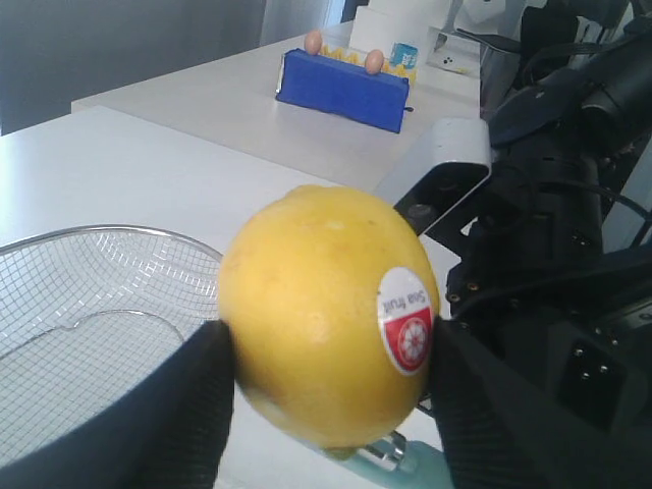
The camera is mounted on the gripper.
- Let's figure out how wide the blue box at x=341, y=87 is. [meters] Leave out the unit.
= 0.114
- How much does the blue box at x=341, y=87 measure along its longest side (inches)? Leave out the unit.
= 11.0
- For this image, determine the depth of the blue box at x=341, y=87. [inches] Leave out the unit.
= 43.1
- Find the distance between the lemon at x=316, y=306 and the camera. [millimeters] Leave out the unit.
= 102
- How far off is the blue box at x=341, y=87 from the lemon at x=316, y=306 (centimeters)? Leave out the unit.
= 104.1
